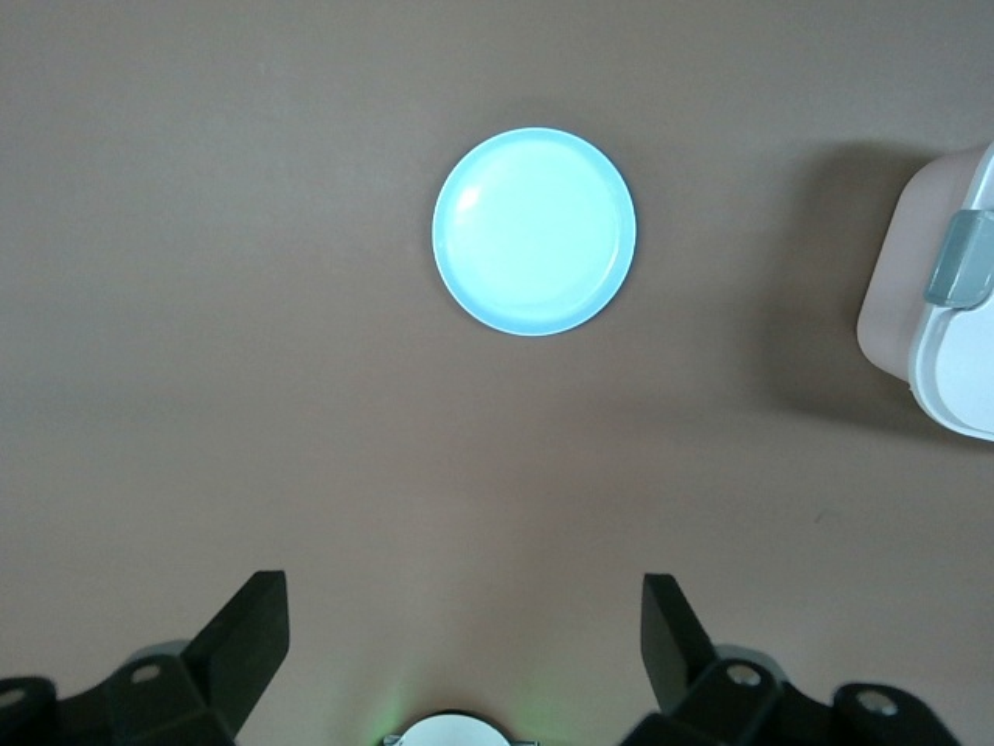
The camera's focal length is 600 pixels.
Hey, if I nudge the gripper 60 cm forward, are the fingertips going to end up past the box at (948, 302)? yes
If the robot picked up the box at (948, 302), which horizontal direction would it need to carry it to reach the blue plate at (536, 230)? left
